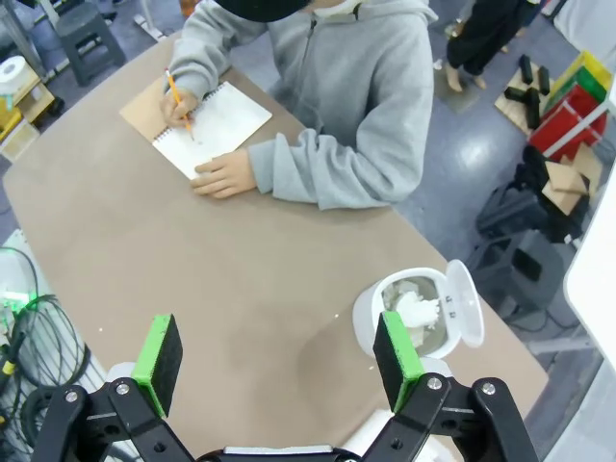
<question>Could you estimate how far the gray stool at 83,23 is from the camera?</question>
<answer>approx. 134.7 cm</answer>
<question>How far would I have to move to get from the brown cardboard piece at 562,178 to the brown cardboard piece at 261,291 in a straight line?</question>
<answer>approx. 135.2 cm</answer>
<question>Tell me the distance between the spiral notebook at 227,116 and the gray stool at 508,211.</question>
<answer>approx. 129.3 cm</answer>
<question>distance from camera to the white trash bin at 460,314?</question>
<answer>approx. 42.9 cm</answer>
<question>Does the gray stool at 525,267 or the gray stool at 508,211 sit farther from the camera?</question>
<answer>the gray stool at 508,211</answer>
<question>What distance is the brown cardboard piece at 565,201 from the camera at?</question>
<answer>approx. 115.9 cm</answer>
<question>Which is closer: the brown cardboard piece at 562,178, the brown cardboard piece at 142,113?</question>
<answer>the brown cardboard piece at 142,113</answer>
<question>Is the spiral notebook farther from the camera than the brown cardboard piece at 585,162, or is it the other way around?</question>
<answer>the brown cardboard piece</answer>
